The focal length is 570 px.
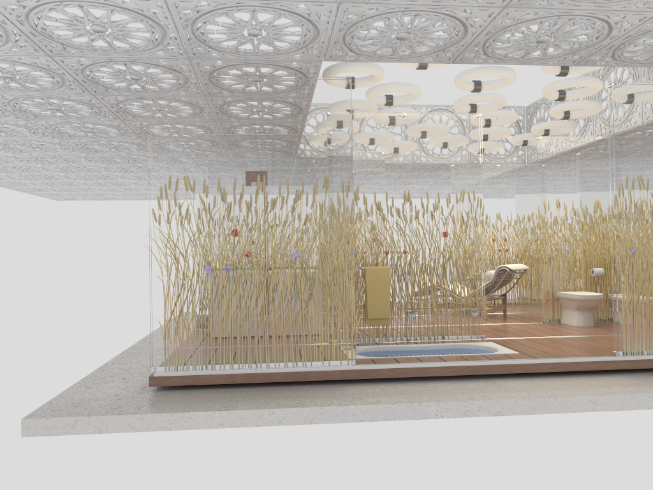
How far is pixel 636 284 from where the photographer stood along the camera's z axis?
5357 mm

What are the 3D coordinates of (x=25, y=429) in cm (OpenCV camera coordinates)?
(-221, 136, 415)

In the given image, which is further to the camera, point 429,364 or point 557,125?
point 557,125

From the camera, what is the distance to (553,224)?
7904 millimetres

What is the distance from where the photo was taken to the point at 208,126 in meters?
4.98

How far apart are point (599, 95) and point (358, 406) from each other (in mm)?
7373

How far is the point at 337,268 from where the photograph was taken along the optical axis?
16.7ft

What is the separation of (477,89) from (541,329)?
10.3 feet

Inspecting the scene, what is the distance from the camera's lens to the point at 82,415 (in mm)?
4243

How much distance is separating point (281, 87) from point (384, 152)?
175cm

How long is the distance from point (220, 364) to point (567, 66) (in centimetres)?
494

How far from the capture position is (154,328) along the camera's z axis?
4914 millimetres

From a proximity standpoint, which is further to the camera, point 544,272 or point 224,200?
point 544,272

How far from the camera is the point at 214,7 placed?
159 inches

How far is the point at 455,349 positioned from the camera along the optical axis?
20.1 ft

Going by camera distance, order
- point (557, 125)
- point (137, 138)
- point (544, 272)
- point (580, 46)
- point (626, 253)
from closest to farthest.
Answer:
point (580, 46)
point (626, 253)
point (544, 272)
point (137, 138)
point (557, 125)

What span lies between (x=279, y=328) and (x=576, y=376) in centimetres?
281

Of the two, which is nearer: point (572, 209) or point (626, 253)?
point (626, 253)

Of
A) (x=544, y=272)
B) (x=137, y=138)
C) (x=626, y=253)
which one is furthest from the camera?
(x=137, y=138)

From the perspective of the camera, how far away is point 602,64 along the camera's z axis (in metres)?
5.43

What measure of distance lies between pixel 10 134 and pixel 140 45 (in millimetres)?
4510

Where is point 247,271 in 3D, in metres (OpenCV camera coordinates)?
(-0.70, 0.23, 5.00)

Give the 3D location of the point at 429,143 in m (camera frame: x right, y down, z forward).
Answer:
(1.18, -1.15, 6.46)
